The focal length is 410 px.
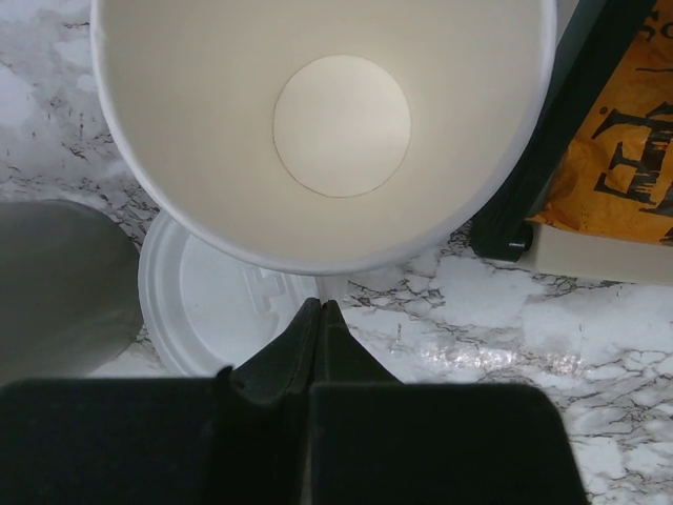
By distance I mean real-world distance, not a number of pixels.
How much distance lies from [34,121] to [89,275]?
106 mm

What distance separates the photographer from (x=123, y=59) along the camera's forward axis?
3.23 inches

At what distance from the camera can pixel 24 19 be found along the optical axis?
22.6 cm

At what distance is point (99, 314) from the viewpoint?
20.5 cm

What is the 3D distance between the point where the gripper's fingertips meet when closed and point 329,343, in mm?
50

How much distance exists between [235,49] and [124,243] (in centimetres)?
15.8

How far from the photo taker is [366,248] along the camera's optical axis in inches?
3.51

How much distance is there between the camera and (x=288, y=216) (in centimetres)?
12.2

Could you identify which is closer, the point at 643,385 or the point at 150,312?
the point at 150,312

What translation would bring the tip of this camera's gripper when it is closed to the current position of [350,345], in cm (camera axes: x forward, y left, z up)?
(-5.0, -0.9, -0.2)

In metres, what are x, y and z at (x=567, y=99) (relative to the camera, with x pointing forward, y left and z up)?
(0.151, -0.085, 0.059)

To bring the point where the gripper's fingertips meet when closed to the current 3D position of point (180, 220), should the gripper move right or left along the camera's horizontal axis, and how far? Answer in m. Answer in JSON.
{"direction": "left", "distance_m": 0.026}

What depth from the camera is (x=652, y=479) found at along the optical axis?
0.26 m

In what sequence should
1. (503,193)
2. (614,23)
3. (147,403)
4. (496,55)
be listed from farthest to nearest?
(503,193), (614,23), (496,55), (147,403)

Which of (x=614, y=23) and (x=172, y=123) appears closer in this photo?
(x=172, y=123)

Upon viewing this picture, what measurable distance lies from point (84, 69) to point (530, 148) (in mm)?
239

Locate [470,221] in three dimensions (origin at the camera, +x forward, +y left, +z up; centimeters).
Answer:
(23.9, -7.6, 2.1)

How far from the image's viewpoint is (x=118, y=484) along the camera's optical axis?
29 mm

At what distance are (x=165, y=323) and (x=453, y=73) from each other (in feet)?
0.56

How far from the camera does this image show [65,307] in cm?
18.2

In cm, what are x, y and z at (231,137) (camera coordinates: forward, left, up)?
(13.0, 3.4, 3.8)

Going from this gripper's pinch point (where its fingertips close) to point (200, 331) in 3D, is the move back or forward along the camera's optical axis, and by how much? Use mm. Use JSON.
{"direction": "forward", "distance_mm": 57}

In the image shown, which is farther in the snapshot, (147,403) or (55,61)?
(55,61)

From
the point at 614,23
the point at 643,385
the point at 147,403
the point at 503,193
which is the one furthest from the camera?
the point at 643,385

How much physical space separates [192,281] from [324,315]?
0.335 feet

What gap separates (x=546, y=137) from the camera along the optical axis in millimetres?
164

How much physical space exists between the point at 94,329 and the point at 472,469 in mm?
215
